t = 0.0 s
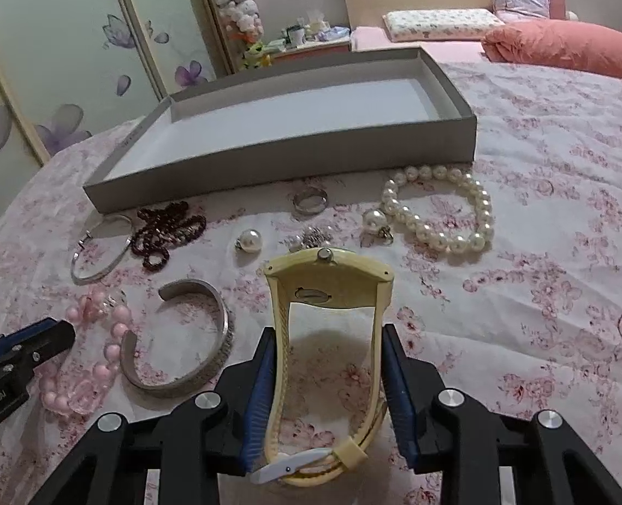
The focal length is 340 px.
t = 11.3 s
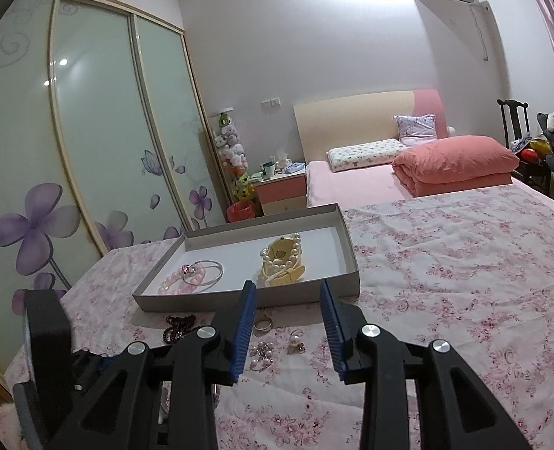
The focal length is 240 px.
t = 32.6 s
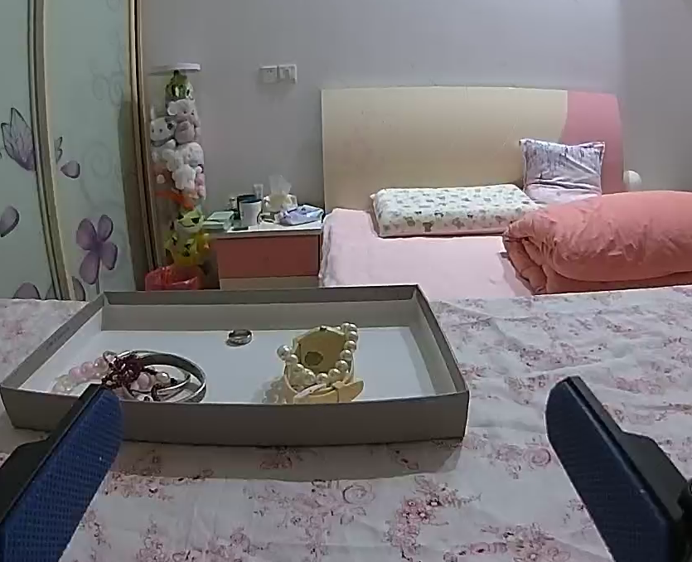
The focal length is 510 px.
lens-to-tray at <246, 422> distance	0.305 metres.
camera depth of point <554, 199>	2.056 metres.
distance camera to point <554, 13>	2.114 metres.
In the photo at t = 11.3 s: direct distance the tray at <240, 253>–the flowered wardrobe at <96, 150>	1.140 metres.
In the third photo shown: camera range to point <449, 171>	2.267 metres.
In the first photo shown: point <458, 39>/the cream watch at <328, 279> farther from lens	Point <458, 39>.
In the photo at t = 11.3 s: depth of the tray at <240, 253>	0.413 metres.
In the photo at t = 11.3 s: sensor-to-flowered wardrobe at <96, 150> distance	0.951 metres.
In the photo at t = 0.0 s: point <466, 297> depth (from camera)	0.143 metres.
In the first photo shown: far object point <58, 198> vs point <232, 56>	Point <232, 56>.
